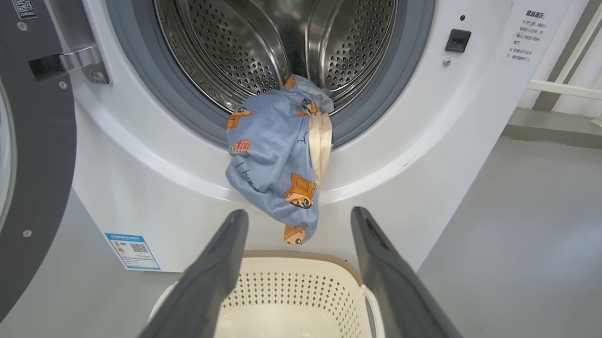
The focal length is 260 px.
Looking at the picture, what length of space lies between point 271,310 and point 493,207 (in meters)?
0.653

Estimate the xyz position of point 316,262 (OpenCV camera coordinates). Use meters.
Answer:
(0.026, 0.152, 0.417)

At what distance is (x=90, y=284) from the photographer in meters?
0.503

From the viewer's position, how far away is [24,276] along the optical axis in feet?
0.749

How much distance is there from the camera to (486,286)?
50.8 cm

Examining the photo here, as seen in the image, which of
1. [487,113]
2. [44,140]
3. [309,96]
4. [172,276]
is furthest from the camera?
[172,276]

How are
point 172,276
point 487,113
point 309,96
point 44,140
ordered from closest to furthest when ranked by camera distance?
point 44,140 → point 487,113 → point 309,96 → point 172,276

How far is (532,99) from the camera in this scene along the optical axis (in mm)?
1189

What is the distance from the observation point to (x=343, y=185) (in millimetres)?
373

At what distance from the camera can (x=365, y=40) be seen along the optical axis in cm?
57.4

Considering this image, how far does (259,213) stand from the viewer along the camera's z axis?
15.51 inches

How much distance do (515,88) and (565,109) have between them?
1.469 m

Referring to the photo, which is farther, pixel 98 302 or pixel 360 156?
pixel 98 302

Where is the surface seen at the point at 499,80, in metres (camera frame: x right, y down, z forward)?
(0.214, -0.096, 0.268)

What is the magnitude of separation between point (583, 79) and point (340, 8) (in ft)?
4.570

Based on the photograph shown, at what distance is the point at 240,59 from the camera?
0.605 meters

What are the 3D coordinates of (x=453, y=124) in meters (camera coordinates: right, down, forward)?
(0.181, -0.053, 0.300)

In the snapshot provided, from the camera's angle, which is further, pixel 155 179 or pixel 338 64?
pixel 338 64

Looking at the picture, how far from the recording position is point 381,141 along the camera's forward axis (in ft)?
1.099

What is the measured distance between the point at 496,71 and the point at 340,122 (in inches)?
6.88

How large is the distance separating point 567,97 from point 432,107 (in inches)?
59.07

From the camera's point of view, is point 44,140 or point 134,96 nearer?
point 44,140

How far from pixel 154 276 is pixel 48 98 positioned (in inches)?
16.49
